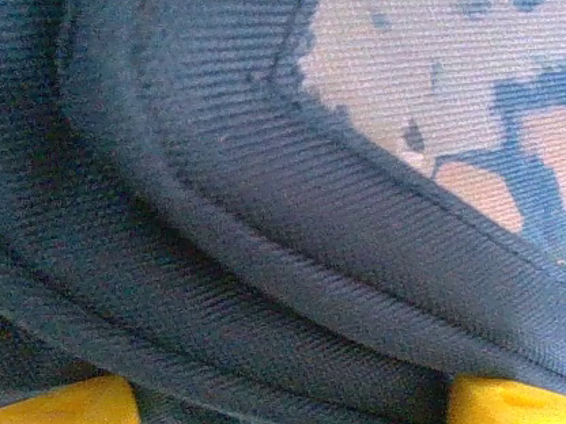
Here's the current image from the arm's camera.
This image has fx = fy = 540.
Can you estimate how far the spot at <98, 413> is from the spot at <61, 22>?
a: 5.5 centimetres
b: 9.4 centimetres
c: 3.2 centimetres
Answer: a
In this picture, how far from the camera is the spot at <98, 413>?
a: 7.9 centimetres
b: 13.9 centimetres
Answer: a
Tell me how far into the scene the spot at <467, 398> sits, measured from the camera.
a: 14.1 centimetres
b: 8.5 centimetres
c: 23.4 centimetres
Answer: b
